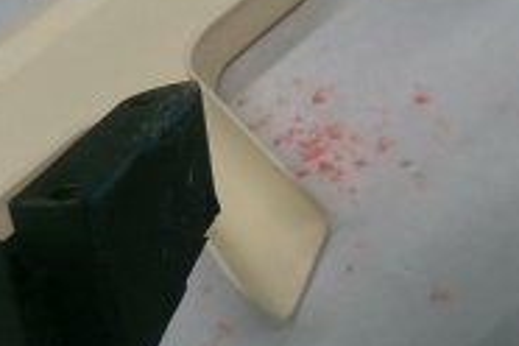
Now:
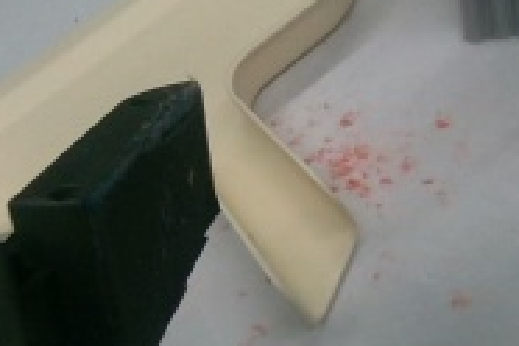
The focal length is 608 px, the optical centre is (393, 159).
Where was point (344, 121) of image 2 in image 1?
[316, 98]
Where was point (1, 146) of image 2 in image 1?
out of view
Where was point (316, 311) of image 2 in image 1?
[284, 308]
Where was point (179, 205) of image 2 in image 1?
on the gripper
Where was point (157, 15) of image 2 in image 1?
out of view
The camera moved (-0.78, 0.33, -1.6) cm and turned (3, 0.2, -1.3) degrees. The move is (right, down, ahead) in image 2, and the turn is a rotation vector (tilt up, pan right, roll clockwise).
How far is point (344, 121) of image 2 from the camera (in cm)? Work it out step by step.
Same point in image 1: (316, 98)
Lens distortion: small
With the camera's turn undone = (316, 98) rotated by (-3, -0.2, 1.3) degrees = (315, 128)
Shift in x = 315 - 344 = -29 px
Pixels from centre = 315 - 393 = -78 px
Depth = (focal length · move right - pixels from centre · move ahead) / shift = (608 · (-0.78) - (-78) · (-1.6)) / (-29) = (-474.24 - 124.8) / (-29) = -599.04 / (-29) = 20.7 cm
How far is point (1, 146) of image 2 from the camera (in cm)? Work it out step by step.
Same point in image 1: out of view, so can't triangulate
Estimated depth ≈ 23.5 cm
